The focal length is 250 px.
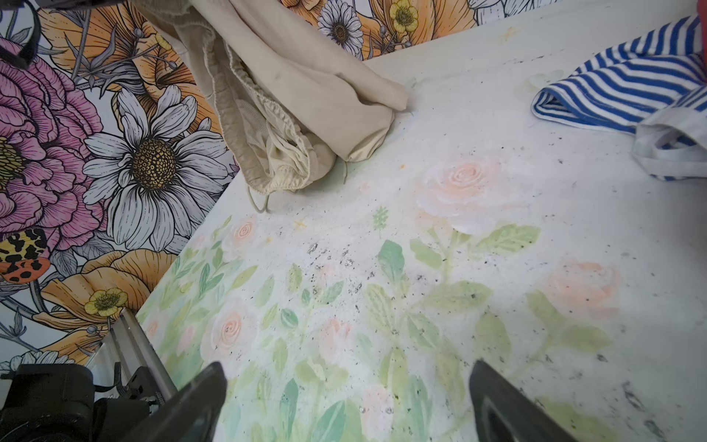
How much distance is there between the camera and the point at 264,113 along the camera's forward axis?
1.166ft

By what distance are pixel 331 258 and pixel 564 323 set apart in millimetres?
237

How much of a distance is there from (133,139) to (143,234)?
0.187 metres

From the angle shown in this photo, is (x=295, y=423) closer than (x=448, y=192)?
Yes

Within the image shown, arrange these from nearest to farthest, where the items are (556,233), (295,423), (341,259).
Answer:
(556,233), (295,423), (341,259)

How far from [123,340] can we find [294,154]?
0.481m

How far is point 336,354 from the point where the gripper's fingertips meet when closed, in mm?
182

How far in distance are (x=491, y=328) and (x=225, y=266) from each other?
1.351 feet

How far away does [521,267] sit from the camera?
219 mm

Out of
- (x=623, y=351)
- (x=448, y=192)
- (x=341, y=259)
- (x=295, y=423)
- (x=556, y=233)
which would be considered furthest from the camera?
(x=341, y=259)

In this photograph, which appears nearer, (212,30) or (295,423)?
(295,423)

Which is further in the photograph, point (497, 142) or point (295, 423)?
point (497, 142)

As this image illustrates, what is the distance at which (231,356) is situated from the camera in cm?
33.0

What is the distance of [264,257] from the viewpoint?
401 millimetres

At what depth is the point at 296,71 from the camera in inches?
12.15

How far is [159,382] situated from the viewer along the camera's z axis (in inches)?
14.72

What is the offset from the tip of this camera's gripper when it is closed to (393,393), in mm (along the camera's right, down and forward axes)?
(43, 82, 124)

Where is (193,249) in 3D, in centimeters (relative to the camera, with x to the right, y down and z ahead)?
(-32.9, 3.2, 53.1)

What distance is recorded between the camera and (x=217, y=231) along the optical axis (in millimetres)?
519

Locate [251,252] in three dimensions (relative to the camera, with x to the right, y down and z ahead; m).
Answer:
(-0.164, 0.031, 0.424)

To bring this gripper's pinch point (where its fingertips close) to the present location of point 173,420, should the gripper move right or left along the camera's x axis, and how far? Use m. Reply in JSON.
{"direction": "left", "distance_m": 0.045}

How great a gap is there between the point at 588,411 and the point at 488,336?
0.066 metres

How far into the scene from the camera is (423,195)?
310mm

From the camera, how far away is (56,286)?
463 millimetres

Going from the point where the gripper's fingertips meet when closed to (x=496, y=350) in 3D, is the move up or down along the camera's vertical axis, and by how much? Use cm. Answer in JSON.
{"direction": "down", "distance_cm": 3.8}

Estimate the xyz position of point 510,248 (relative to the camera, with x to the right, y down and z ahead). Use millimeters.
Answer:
(153, 13, 232)

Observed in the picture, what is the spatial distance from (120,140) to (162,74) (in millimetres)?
158
